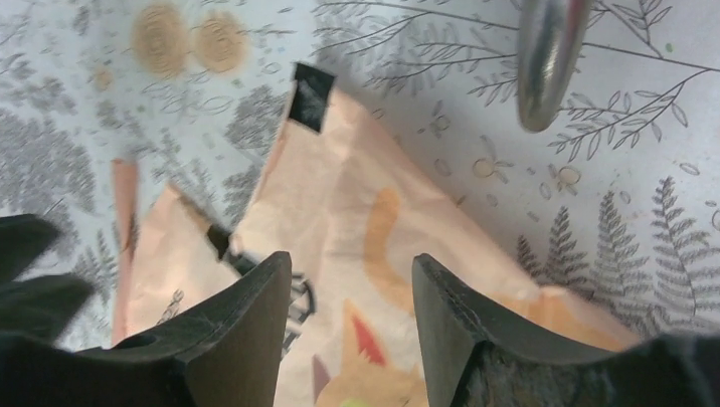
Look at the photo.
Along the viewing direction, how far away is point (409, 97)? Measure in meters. I'd say 0.194 meters.
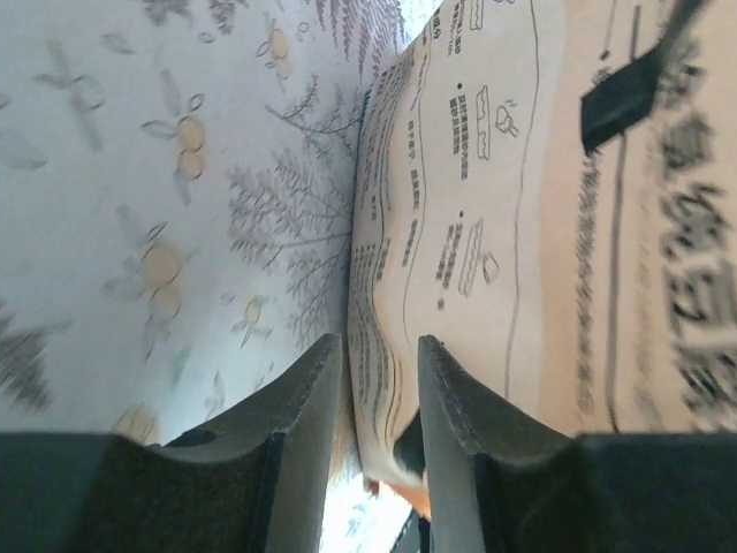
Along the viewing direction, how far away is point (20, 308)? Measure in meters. I'd say 0.096 meters.
